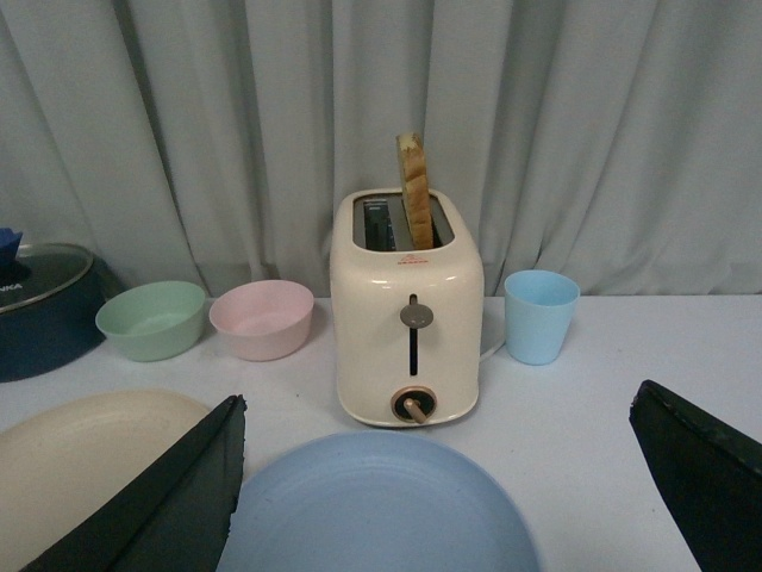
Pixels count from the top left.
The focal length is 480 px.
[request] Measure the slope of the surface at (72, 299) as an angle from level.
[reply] 86°
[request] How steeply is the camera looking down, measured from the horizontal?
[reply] 30°
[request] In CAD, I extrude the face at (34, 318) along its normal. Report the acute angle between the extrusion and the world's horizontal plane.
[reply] 5°
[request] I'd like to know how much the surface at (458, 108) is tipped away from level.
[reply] 85°
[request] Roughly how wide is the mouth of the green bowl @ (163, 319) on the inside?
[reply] 10.4 cm
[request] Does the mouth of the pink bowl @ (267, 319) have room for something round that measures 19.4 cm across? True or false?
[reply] False
